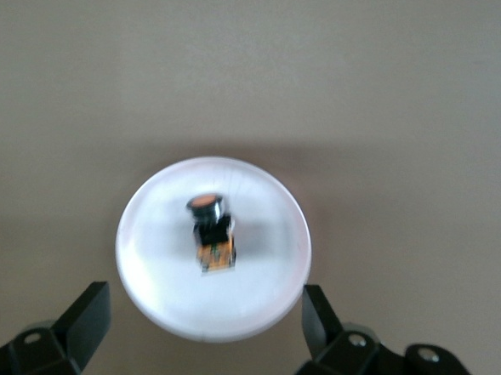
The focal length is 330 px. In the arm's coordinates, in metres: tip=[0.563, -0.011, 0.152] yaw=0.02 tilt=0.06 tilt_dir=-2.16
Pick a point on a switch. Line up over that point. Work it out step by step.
Switch: pixel (212, 235)
Where the gripper would land: (222, 212)
Gap right in the image ≈ -0.009 m
Gap up in the image ≈ -0.019 m
Image right, in the arm's axes = (cos(yaw), sin(yaw)) = (cos(0.02), sin(0.02)) = (1.000, 0.020)
Image up, in the arm's axes = (-sin(yaw), cos(yaw)) = (-0.020, 1.000)
Move = gap right × image right + gap up × image up = -0.009 × (1.000, 0.020) + (-0.019) × (-0.020, 1.000) = (-0.009, -0.019) m
Target = tip + move = (0.563, -0.011) + (-0.009, -0.019) = (0.554, -0.030) m
Length of the move = √((-0.009)² + (-0.019)²) = 0.021 m
Already lined up (within 0.02 m)? 0.021 ≥ 0.02, so no
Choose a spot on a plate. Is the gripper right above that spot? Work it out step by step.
Plate: pixel (153, 289)
Where the gripper would land: (222, 212)
Gap right in the image ≈ -0.074 m
Gap up in the image ≈ -0.087 m
Image right, in the arm's axes = (cos(yaw), sin(yaw)) = (cos(0.02), sin(0.02)) = (1.000, 0.020)
Image up, in the arm's axes = (-sin(yaw), cos(yaw)) = (-0.020, 1.000)
Move = gap right × image right + gap up × image up = -0.074 × (1.000, 0.020) + (-0.087) × (-0.020, 1.000) = (-0.072, -0.088) m
Target = tip + move = (0.563, -0.011) + (-0.072, -0.088) = (0.491, -0.099) m
Length of the move = √((-0.072)² + (-0.088)²) = 0.114 m
Lined up (within 0.02 m)? 0.114 ≥ 0.02, so no
